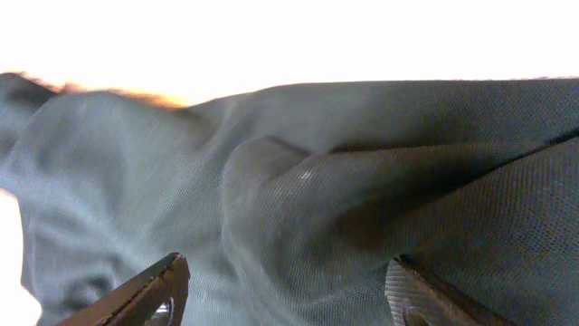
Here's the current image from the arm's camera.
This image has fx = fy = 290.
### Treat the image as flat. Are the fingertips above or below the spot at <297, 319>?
The fingertips appear above the spot at <297, 319> in the image.

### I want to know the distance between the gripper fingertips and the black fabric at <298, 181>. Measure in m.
Estimated at 0.030 m.

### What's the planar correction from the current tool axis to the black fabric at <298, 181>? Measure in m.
You'd move 0.004 m right and 0.022 m up.

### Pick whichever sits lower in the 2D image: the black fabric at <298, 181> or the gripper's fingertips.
The gripper's fingertips are lower in the 2D image.

